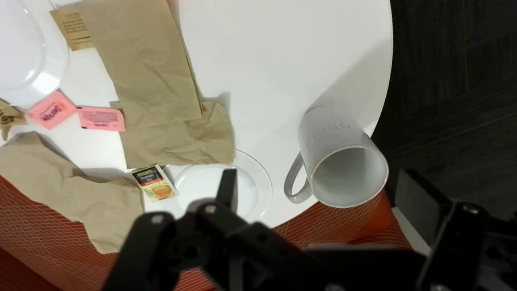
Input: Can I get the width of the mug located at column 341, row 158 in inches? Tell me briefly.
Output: Around 4.2 inches across.
